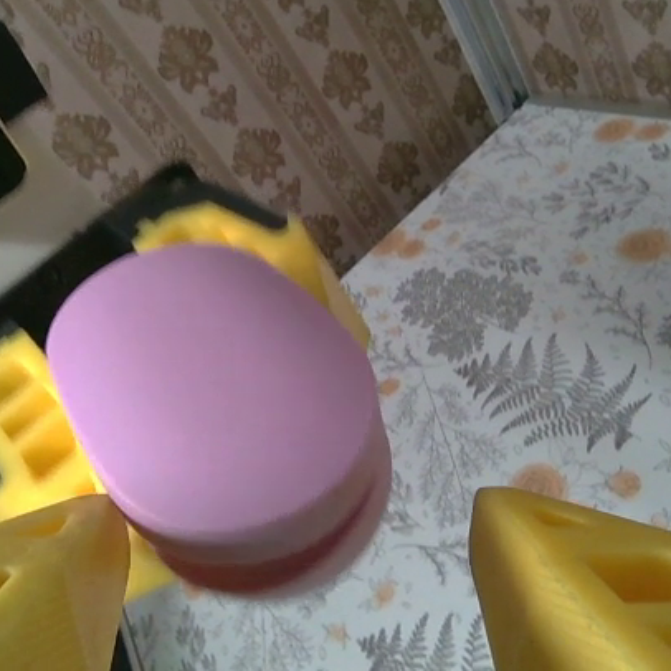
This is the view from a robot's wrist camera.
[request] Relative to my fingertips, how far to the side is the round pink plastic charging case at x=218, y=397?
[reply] Something like 0.011 metres to the left.
